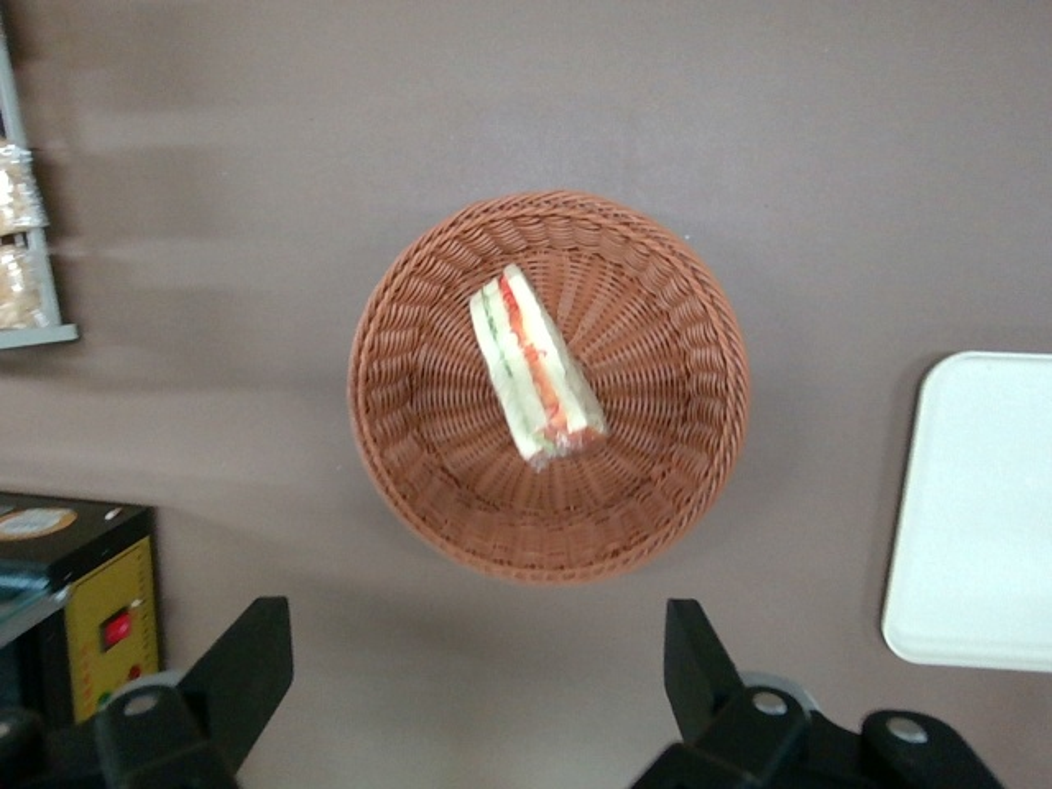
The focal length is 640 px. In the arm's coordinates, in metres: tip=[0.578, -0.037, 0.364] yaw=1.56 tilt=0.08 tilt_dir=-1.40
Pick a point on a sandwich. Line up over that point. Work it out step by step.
Sandwich: at (535, 367)
Going straight down, the gripper lands at: (541, 417)
Offset right in the picture ≈ -0.005 m
Offset up in the picture ≈ 0.029 m
Picture right, in the arm's axes = (cos(yaw), sin(yaw)) = (cos(1.56), sin(1.56)) = (0.011, 1.000)
Picture up, in the arm's axes = (-sin(yaw), cos(yaw)) = (-1.000, 0.011)
Move = offset right · picture right + offset up · picture up = -0.005 · (0.011, 1.000) + 0.029 · (-1.000, 0.011) = (-0.029, -0.005) m
Goal = tip + move = (0.578, -0.037) + (-0.029, -0.005) = (0.549, -0.042) m
Length of the move = √((-0.029)² + (-0.005)²) = 0.029 m
Already lined up (within 0.02 m)? 0.029 ≥ 0.02, so no
